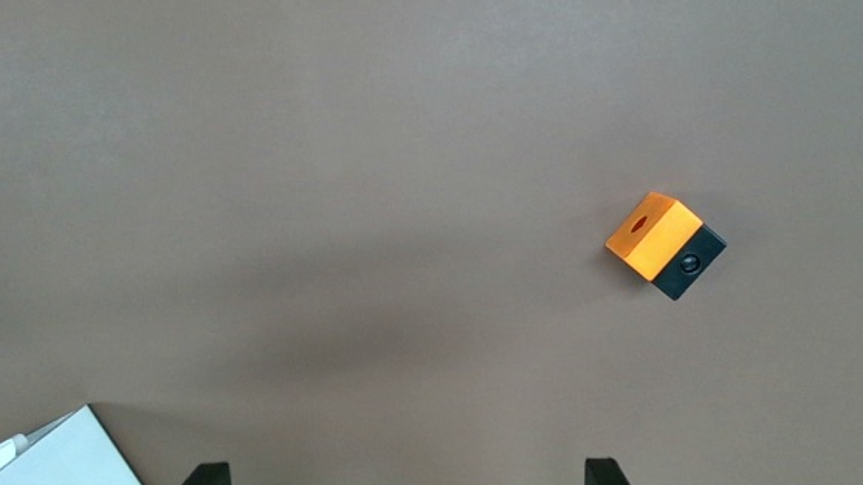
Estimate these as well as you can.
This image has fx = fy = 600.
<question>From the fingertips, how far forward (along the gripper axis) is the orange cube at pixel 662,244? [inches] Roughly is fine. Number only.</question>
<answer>15</answer>
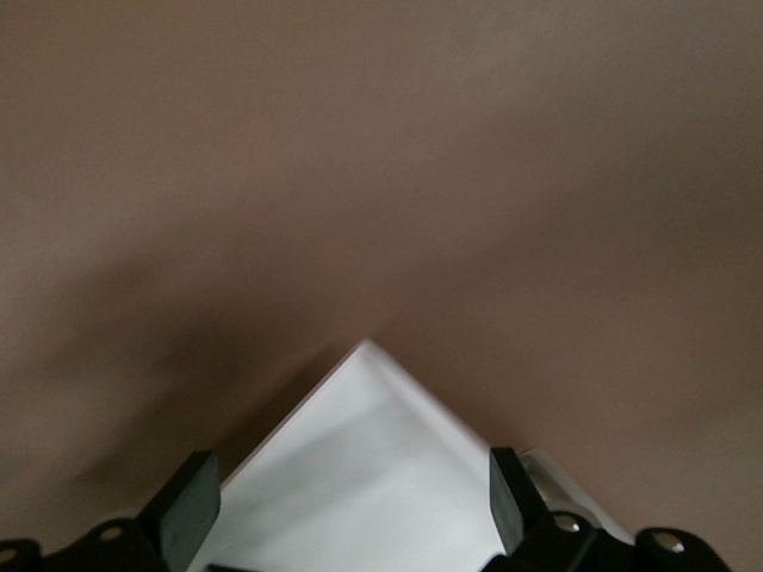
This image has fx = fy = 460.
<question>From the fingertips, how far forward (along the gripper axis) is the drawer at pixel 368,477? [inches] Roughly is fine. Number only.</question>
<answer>6</answer>
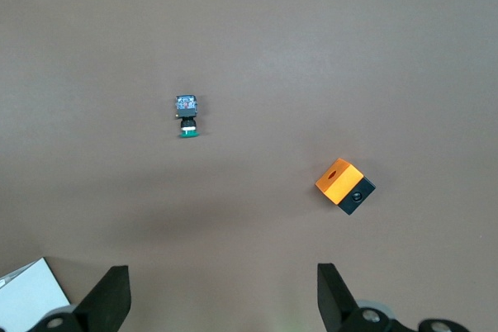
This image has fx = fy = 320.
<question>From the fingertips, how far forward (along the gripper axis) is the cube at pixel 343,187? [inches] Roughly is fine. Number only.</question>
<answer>16</answer>
